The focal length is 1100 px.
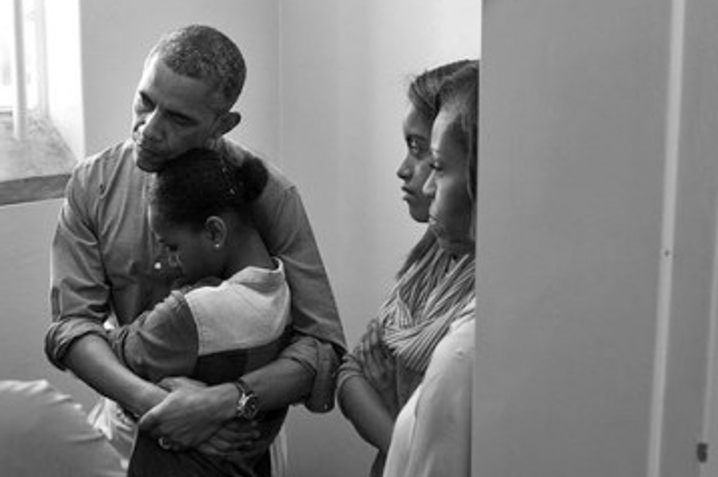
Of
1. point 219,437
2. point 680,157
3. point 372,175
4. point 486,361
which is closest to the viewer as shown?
point 680,157

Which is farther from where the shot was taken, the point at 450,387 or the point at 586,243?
the point at 450,387

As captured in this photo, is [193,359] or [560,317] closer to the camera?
[560,317]

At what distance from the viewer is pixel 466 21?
271 cm

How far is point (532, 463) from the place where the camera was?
122 cm

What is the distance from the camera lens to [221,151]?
7.22 feet

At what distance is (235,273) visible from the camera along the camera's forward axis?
2.16 metres

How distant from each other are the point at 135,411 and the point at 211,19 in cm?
157

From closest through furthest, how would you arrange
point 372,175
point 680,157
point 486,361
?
1. point 680,157
2. point 486,361
3. point 372,175

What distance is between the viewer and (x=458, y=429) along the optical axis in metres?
1.33

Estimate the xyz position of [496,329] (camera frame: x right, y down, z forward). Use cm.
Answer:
(15, 10, 122)

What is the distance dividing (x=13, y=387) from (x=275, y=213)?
115 cm

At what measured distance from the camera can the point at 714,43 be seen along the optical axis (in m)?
1.00

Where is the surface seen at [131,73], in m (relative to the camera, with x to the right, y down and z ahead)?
(-0.66, -0.48, 3.14)

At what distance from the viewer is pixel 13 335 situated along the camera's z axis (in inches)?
121

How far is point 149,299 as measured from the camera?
2.28m

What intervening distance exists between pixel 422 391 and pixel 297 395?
80 cm

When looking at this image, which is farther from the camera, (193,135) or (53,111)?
(53,111)

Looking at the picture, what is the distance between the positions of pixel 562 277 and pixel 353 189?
208 centimetres

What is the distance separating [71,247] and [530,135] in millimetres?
1355

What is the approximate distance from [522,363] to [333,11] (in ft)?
7.06

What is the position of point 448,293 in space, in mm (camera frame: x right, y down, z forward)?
(154, 95, 1924)

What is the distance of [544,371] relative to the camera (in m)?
1.18
